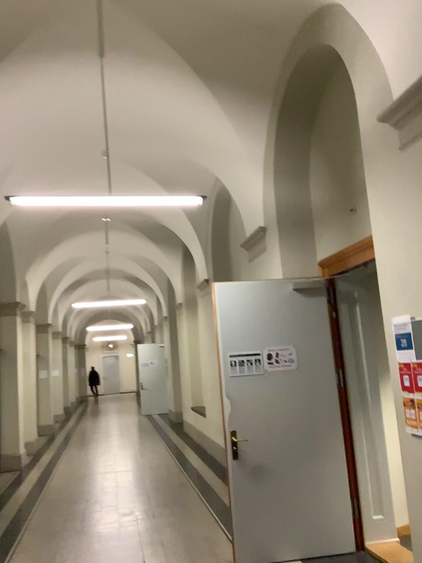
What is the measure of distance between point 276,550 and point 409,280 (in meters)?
2.72

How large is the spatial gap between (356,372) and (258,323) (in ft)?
3.24

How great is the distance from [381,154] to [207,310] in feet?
7.15

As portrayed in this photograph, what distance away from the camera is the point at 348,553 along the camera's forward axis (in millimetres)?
4437

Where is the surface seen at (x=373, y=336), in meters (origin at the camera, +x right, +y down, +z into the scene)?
(1.49, 0.50, 5.00)

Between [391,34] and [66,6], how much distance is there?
9.45ft

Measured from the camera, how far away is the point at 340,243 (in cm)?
460

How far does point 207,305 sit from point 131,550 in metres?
2.20

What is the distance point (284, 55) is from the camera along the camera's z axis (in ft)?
15.8

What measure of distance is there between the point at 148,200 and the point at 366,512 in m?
3.23

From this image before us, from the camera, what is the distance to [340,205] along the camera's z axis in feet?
15.2

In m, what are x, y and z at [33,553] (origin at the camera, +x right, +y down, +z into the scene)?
(-1.53, 2.35, 4.74)

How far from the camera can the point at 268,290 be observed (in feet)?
16.0

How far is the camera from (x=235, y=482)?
455cm

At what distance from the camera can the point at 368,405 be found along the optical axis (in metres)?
4.88

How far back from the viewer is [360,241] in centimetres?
415

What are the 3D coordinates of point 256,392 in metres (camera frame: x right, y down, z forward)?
(0.39, 0.95, 4.70)

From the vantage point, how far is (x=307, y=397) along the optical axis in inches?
187
